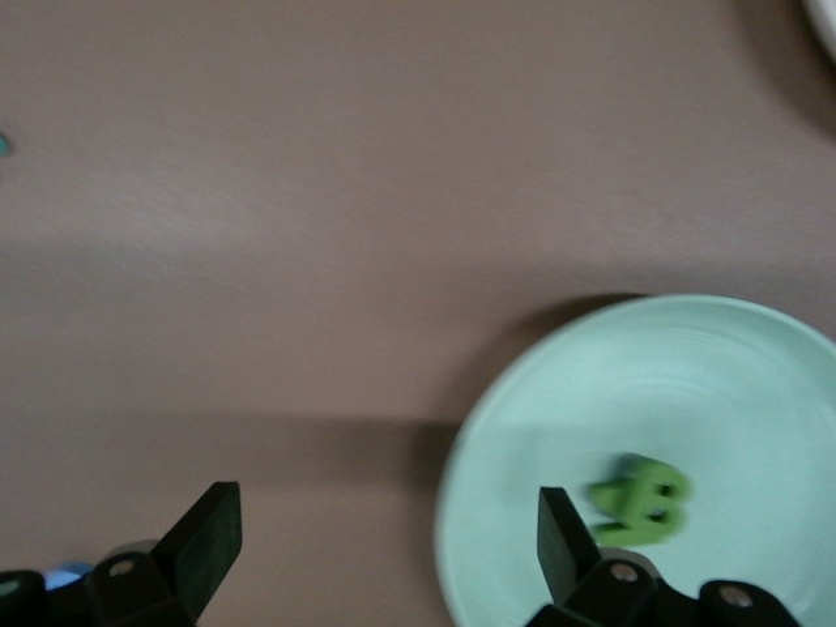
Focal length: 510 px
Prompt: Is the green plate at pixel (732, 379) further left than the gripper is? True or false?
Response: False

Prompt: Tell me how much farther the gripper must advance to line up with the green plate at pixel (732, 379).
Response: 6.1 cm

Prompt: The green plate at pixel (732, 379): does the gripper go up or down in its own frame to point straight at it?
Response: Up

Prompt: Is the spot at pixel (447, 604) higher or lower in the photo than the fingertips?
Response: Lower

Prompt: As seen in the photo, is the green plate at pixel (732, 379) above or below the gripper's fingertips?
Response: Above

